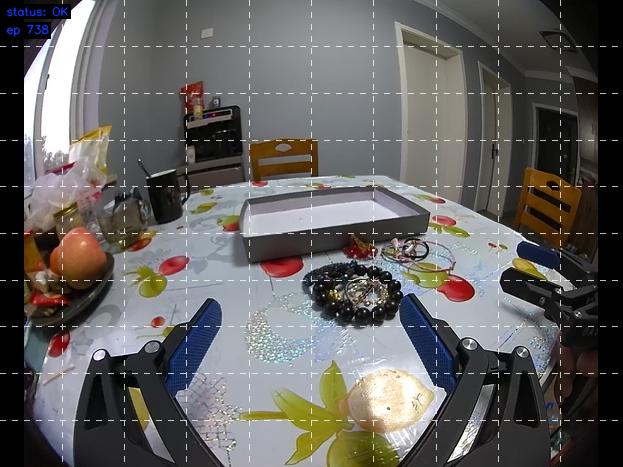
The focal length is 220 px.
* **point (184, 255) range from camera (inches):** 12.1
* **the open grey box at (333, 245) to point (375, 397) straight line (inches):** 8.2
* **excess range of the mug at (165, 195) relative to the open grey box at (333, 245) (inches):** 4.7
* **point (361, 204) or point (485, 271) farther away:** point (361, 204)
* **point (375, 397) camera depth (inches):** 4.6
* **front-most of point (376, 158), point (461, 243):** point (461, 243)
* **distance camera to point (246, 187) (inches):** 26.3
